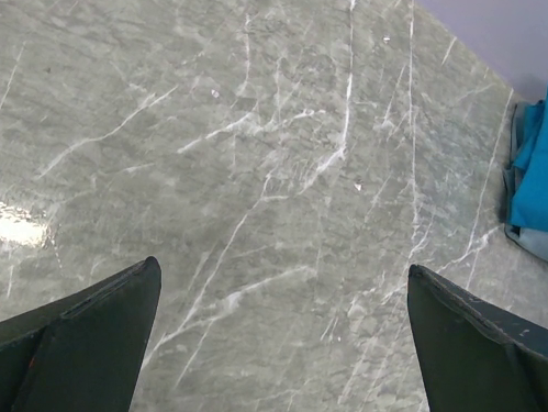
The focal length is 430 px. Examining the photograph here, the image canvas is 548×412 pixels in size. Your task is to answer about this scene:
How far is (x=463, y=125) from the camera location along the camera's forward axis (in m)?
0.580

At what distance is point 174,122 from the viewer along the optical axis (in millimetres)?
360

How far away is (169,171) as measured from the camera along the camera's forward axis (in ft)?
1.153

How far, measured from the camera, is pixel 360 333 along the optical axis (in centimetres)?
42.7

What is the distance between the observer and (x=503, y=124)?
63.9cm

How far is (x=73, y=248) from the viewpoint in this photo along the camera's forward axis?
1.003 feet

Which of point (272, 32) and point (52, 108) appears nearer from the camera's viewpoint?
point (52, 108)

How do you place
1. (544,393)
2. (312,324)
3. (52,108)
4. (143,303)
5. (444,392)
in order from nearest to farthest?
(544,393)
(444,392)
(143,303)
(52,108)
(312,324)

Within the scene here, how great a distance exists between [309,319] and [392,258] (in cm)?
13.0

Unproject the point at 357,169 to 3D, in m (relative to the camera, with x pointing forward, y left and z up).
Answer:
(0.461, -0.090, 0.039)

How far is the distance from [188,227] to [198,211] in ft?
0.054

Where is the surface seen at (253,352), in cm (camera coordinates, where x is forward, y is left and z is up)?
(36.3, 1.8, -12.4)

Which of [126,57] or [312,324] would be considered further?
[312,324]

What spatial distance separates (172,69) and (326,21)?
7.74 inches

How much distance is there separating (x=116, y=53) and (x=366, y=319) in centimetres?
33.2

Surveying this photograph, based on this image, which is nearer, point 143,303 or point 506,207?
point 143,303

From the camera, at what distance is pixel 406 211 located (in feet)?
1.613

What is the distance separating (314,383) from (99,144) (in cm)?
27.5

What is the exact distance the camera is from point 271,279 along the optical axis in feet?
1.259

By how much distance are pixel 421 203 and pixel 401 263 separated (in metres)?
0.082

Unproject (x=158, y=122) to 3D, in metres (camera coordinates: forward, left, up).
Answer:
(0.353, 0.092, 0.067)

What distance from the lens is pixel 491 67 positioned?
2.110ft

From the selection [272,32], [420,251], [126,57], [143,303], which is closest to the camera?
[143,303]
